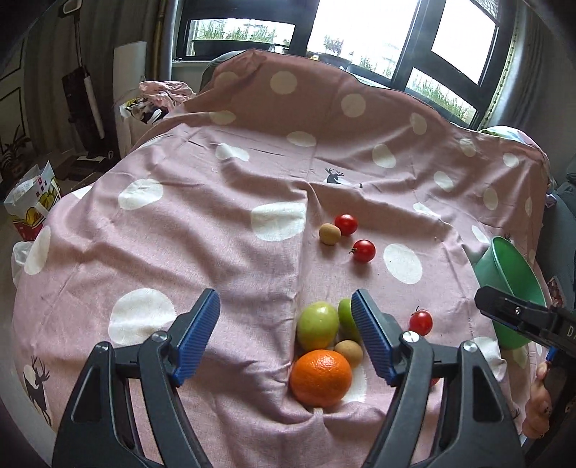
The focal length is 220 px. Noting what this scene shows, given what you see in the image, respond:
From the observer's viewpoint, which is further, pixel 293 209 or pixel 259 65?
pixel 259 65

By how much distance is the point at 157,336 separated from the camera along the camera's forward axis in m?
0.068

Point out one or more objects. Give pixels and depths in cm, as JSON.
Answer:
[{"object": "small kiwi", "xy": [349, 353], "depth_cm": 15.6}, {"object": "pink dotted cloth", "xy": [180, 223], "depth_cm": 22.9}, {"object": "green apple", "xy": [318, 325], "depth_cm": 16.1}, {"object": "orange", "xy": [320, 377], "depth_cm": 12.4}]

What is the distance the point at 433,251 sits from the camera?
0.297m

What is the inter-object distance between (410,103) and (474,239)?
0.405 m

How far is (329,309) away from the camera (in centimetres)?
17.6

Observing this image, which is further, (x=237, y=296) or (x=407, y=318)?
(x=407, y=318)

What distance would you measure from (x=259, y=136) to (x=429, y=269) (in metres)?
0.409

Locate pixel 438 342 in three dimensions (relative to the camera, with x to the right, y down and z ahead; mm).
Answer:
(175, 125, 192)

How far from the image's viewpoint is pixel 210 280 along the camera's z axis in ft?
0.654

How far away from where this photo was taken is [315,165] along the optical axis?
0.402m

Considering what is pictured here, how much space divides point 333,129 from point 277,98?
0.528 feet

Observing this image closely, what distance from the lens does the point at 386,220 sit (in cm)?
30.8

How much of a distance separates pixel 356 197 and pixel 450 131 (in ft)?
1.704

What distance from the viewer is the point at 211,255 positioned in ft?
0.685

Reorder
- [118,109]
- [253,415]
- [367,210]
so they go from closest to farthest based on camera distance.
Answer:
[253,415] < [367,210] < [118,109]

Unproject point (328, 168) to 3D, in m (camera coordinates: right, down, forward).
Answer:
(0.075, -0.128, 0.405)

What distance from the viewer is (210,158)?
1.122ft
